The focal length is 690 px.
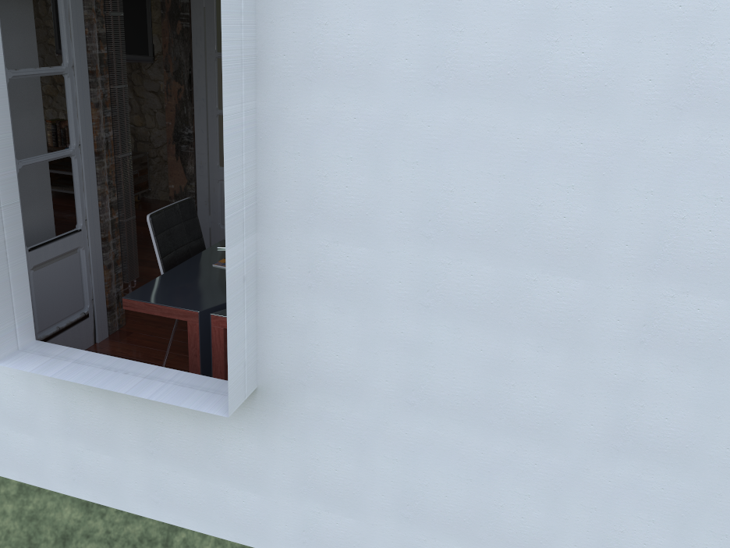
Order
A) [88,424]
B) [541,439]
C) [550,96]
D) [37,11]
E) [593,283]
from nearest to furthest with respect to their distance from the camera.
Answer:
[550,96] → [593,283] → [541,439] → [88,424] → [37,11]

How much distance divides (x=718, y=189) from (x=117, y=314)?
3.55 m

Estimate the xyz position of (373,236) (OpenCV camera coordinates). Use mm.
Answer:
(25, -115, 2126)

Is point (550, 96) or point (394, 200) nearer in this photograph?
point (550, 96)

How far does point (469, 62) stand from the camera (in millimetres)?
1866

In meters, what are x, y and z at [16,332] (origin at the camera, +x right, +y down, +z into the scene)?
(-1.30, 0.22, 2.60)

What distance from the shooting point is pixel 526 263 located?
2.00 m

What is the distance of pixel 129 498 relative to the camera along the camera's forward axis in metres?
2.82

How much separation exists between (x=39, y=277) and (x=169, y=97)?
90.0 inches

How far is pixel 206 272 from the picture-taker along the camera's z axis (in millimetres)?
3525

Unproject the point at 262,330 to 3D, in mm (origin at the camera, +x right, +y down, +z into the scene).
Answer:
(-349, 192, 2363)

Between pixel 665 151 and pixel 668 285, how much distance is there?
37cm

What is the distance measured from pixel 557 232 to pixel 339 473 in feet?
3.78

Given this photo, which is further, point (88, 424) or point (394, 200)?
point (88, 424)

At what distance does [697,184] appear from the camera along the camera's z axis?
1.79 metres

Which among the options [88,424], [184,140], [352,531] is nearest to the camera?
[352,531]

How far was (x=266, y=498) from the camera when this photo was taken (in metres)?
2.60

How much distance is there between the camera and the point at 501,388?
2.16m

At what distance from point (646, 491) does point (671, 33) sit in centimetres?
133

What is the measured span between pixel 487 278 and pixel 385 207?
0.37 meters

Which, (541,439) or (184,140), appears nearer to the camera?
(541,439)

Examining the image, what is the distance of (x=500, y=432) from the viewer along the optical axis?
2.21m

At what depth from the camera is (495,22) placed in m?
1.81
